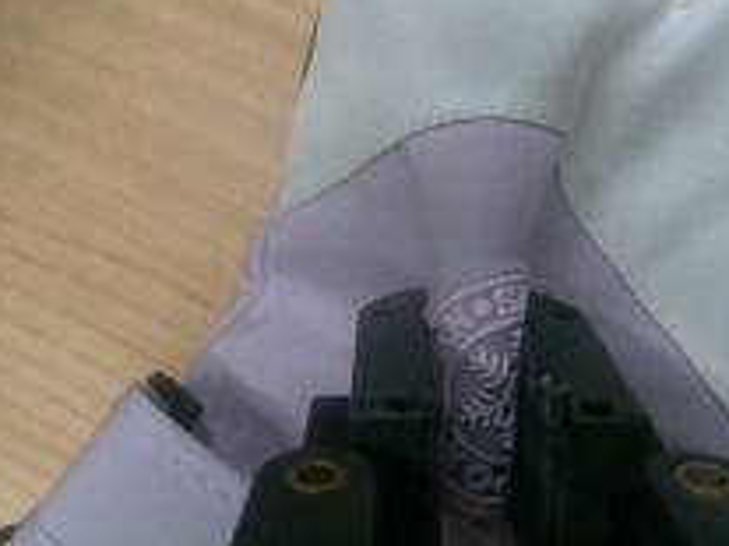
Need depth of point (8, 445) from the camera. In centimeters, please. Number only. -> 18.8
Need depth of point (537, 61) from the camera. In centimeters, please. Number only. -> 9.8
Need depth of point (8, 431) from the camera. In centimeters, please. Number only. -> 18.9
